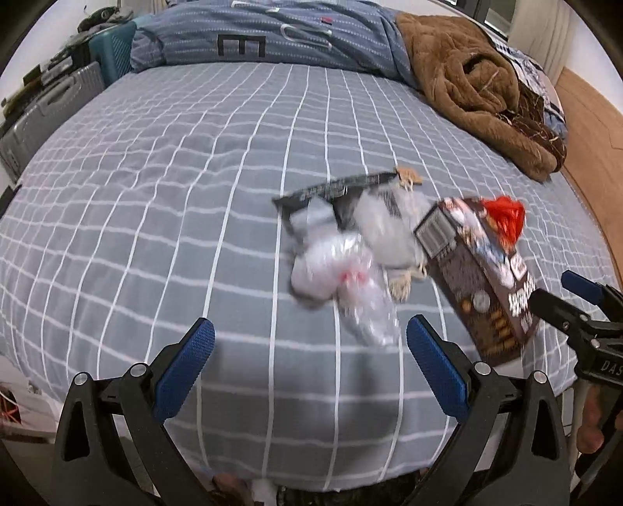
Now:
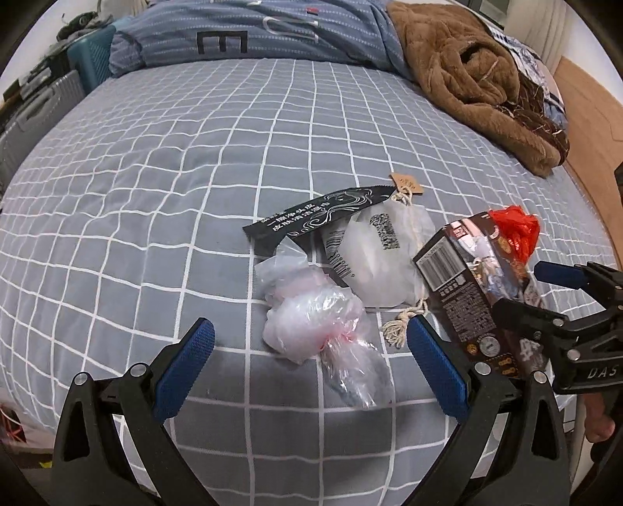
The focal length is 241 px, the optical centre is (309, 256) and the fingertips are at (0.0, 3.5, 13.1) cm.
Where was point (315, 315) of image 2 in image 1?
[337, 254]
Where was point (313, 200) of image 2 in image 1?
[330, 182]
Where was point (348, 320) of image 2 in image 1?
[363, 260]
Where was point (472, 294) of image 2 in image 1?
[463, 255]
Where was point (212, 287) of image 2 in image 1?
[245, 243]
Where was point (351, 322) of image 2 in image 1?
[366, 262]
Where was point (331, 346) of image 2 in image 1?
[349, 284]
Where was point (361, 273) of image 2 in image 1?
[371, 234]
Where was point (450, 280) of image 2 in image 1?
[445, 245]
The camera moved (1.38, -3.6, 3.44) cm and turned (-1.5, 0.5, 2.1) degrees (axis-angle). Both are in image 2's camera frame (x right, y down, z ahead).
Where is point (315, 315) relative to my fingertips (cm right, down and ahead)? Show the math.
Match in image 1: (337, 254)
Lens distortion: small
Corrected for the turn = (337, 254) rotated by (1.5, -0.5, -2.1) degrees = (335, 247)
Shift in y = 247 - 315 = -68 px
Pixels from centre = 247 - 256 = -9 px
Depth = (focal length · move down - pixels from centre · move ahead) / shift = (241 · (-3.6) - (-9) · 3.44) / (-68) = (-867.6 - (-30.96)) / (-68) = -836.64 / (-68) = 12.3 cm
Right of the camera = (x - centre x) · depth / focal length = (315 - 309) · 12.3 / 241 = 0.3 cm
Down from the camera = (y - centre y) · depth / focal length = (315 - 256) · 12.3 / 241 = 3.0 cm
Offset = (right, down, depth) - fingertips = (0.3, 3.0, 12.3) - (0.0, 3.5, 13.1) = (0.3, -0.5, -0.8) cm
Between the fingers? yes
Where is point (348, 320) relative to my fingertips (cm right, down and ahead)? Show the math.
Match in image 1: (363, 260)
Lens distortion: small
Corrected for the turn = (363, 260) rotated by (1.5, -0.5, -2.1) degrees = (361, 252)
Shift in y = 252 - 320 = -68 px
Pixels from centre = 252 - 256 = -4 px
Depth = (focal length · move down - pixels from centre · move ahead) / shift = (241 · (-3.6) - (-4) · 3.44) / (-68) = (-867.6 - (-13.76)) / (-68) = -853.84 / (-68) = 12.6 cm
Right of the camera ≈ 2.1 cm
Down from the camera ≈ 3.5 cm
Offset = (right, down, depth) - fingertips = (2.1, 3.5, 12.6) - (0.0, 3.5, 13.1) = (2.1, 0.0, -0.5) cm
Between the fingers? maybe
